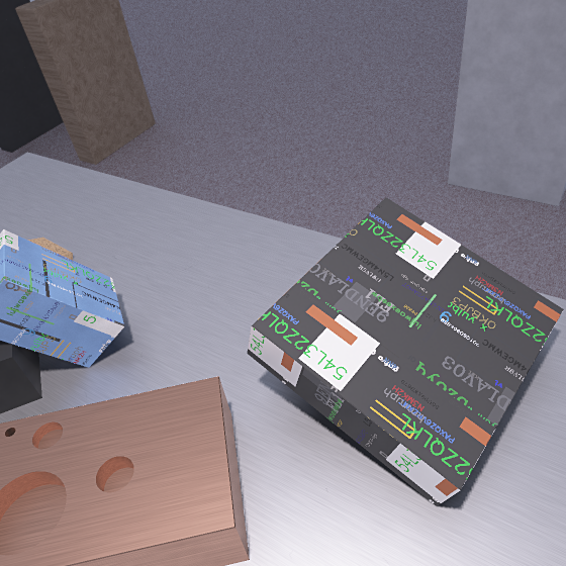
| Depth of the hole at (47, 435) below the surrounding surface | 9 mm |
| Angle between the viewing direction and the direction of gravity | 47 degrees |
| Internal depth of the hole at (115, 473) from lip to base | 14 mm |
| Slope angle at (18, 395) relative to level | 90 degrees |
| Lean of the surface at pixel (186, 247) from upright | 90 degrees |
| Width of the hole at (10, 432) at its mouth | 7 mm |
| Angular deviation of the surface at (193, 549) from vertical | 0 degrees |
